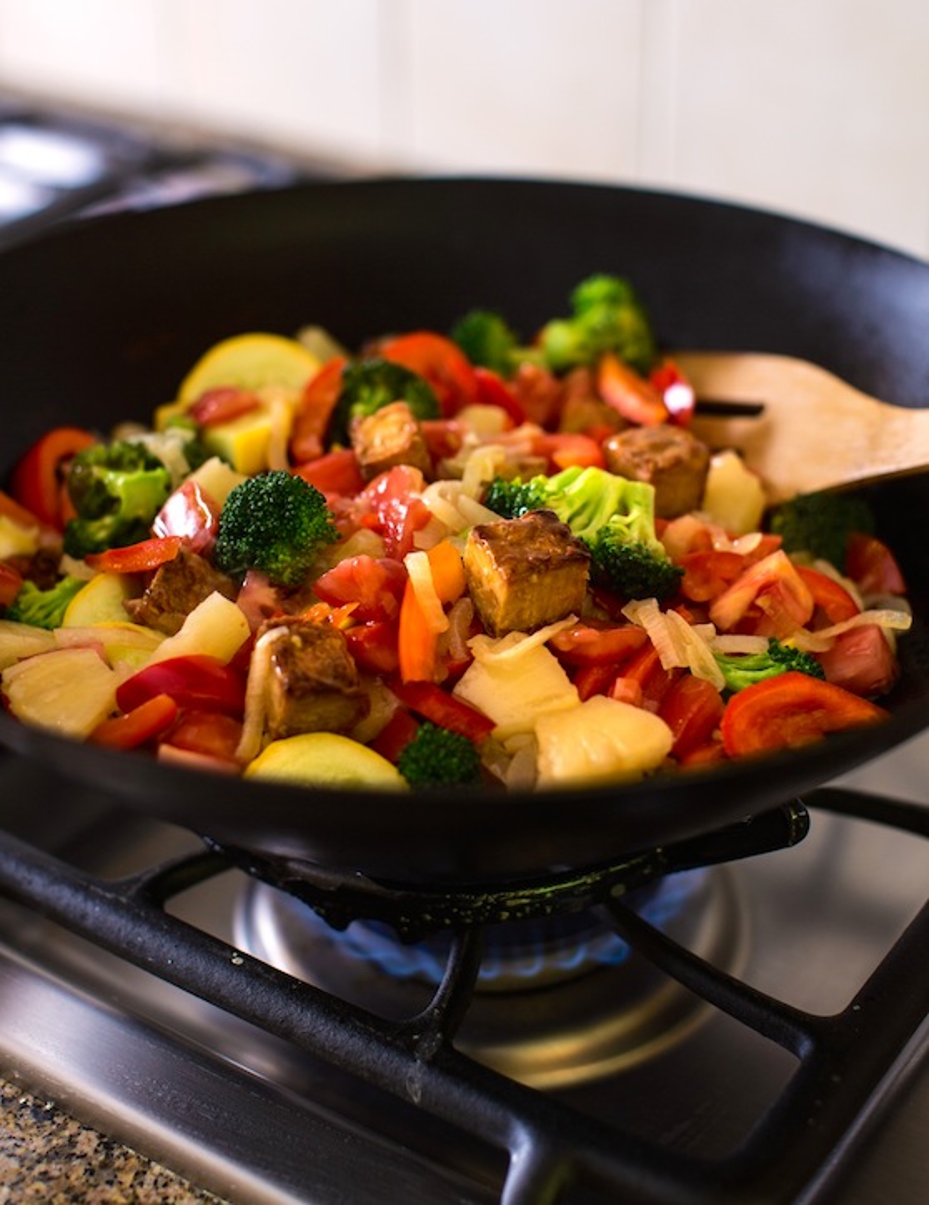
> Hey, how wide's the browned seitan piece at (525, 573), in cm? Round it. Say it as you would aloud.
Three centimetres
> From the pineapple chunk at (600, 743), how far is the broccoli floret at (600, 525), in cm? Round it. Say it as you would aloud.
Nine centimetres
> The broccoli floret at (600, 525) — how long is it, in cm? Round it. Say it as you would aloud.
Six centimetres
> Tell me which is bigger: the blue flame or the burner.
The burner
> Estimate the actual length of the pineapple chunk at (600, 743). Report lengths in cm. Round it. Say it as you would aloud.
Three centimetres
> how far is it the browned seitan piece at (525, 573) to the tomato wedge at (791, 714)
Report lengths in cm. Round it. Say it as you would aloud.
Eight centimetres
